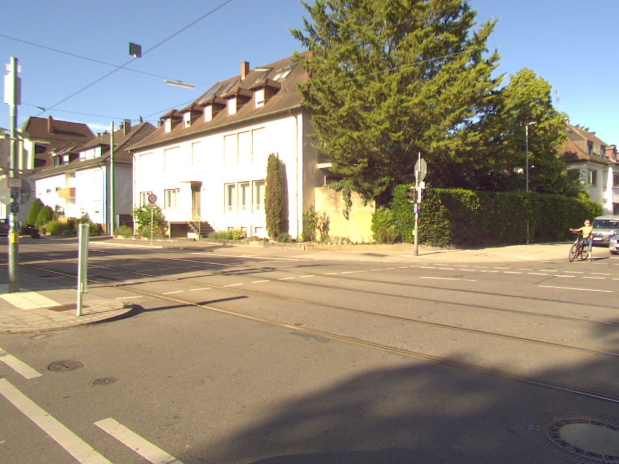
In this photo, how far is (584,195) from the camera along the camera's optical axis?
119ft

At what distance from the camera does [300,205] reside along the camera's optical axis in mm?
26140

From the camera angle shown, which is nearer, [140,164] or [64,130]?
[140,164]

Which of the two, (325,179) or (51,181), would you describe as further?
(51,181)

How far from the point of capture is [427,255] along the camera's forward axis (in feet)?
66.5

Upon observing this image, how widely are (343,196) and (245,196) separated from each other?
850 cm

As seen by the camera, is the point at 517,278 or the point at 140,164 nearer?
the point at 517,278

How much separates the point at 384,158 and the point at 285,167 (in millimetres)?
7654

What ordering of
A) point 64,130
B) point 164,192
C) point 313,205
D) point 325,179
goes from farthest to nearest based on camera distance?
1. point 64,130
2. point 164,192
3. point 325,179
4. point 313,205

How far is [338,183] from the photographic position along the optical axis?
92.5ft

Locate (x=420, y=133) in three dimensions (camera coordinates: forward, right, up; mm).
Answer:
(21479, 5183, 4468)

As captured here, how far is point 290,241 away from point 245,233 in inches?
206

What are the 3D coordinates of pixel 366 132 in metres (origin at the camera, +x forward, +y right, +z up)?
(20.66, 2.56, 4.33)

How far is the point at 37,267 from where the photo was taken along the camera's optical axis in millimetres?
16038

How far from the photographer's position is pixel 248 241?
88.2ft

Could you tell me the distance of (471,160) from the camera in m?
23.7

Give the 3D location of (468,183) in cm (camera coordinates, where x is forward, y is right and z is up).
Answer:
(2639, 912, 272)

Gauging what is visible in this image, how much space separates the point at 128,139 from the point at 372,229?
36408mm

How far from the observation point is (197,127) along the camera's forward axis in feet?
115

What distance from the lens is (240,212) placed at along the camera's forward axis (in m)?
30.6

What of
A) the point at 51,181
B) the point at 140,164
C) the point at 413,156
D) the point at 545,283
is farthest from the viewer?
the point at 51,181

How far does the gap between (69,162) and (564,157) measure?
2100 inches

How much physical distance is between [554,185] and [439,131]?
1826cm
